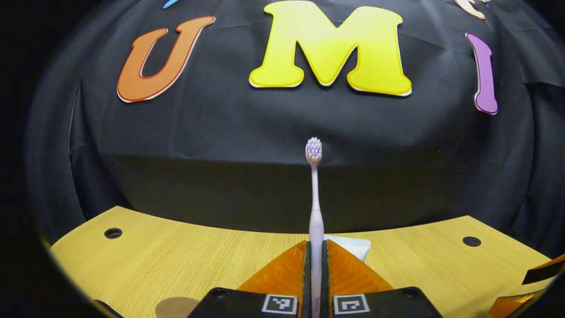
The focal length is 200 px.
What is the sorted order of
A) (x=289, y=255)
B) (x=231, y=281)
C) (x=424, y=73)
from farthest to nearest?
1. (x=424, y=73)
2. (x=231, y=281)
3. (x=289, y=255)

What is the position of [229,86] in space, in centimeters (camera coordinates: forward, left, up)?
(39.5, 12.6, 18.2)

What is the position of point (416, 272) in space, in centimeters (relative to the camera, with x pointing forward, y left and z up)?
(22.5, -22.5, -23.6)

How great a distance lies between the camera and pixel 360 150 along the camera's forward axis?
1.257 feet

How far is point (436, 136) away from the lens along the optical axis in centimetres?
36.5

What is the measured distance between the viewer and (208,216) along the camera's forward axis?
1.375 feet

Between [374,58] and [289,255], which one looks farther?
[374,58]

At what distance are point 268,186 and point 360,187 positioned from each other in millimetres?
201

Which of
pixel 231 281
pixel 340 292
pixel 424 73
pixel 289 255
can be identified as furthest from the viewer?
pixel 424 73

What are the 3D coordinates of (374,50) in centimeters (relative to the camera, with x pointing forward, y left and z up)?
(34.6, -19.7, 29.2)

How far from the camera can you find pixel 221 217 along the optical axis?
41.7 centimetres

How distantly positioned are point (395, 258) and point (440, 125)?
1.253 feet

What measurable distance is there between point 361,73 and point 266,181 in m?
0.338

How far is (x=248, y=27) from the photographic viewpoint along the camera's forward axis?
0.380 metres

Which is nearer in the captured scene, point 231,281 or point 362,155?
point 231,281

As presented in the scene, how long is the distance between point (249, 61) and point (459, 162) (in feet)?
2.091

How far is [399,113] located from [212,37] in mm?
524

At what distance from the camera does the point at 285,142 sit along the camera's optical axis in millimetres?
391

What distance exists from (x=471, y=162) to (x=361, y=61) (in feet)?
1.558

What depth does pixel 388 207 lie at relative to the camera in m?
0.403

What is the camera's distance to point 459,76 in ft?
1.046

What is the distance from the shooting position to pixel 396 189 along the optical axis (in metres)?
0.394

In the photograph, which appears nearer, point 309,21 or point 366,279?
point 366,279
